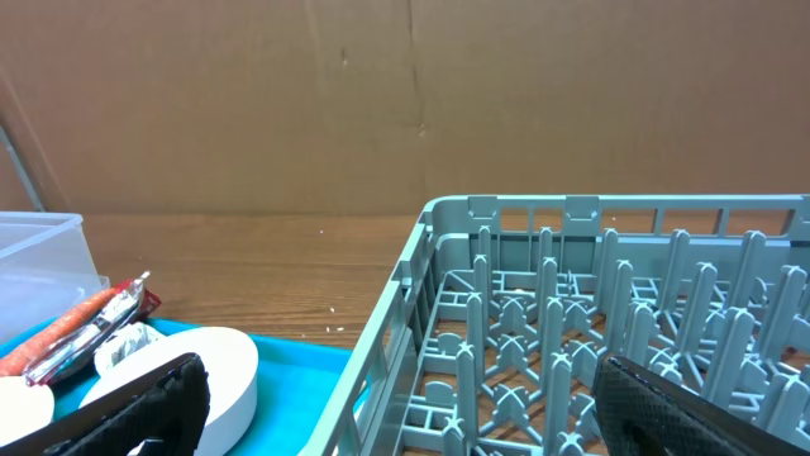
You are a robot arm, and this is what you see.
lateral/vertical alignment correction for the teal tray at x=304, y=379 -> Left: 8.3 cm, down: 19.0 cm
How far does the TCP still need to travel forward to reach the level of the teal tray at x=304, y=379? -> 18.9 cm
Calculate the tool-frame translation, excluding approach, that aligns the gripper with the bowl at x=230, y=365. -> Left: 12.7 cm, down: 14.8 cm
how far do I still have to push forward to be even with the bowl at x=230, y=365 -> 16.0 cm
